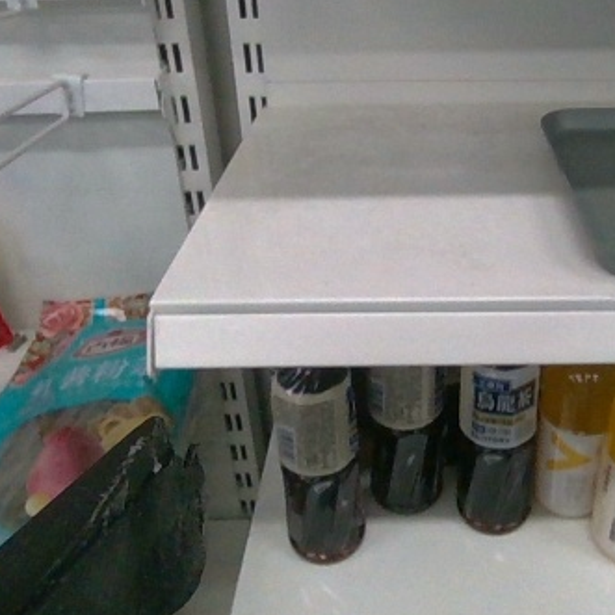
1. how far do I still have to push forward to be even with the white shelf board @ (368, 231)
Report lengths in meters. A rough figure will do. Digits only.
0.35
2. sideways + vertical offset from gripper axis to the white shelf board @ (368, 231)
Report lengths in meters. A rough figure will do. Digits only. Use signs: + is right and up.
[-0.04, -0.16]
